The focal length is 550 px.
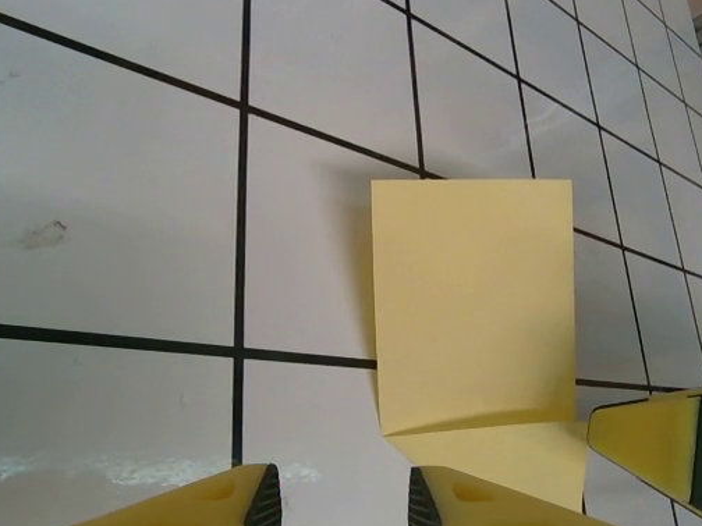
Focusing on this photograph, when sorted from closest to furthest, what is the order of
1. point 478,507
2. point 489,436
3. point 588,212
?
point 478,507
point 489,436
point 588,212

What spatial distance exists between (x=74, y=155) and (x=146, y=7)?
0.071m

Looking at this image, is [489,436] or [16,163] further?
[489,436]

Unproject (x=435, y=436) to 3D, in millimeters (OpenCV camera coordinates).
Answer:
(35, 71, 224)

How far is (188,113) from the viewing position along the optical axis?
0.676 ft

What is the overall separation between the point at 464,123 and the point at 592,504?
0.721 ft

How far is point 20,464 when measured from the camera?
0.141 m

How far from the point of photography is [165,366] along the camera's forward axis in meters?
0.172

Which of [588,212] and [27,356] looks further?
[588,212]

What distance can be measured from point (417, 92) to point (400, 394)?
0.538 feet

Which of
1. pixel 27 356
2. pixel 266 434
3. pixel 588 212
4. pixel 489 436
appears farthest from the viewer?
pixel 588 212

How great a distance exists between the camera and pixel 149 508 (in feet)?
0.236

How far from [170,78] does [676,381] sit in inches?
15.08

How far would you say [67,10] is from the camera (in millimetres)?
188

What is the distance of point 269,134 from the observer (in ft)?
0.746

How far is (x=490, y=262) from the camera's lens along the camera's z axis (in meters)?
0.228

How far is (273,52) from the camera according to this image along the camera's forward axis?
242 mm

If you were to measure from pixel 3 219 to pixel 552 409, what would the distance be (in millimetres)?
218

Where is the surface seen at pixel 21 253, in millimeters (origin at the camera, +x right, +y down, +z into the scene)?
(-96, -3, 157)

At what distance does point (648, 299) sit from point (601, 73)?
0.638 ft

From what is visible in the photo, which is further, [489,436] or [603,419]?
[489,436]

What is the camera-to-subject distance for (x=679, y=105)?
0.568 metres

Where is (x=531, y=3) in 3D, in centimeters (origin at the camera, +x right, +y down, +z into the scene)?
(13.4, -19.2, 41.9)
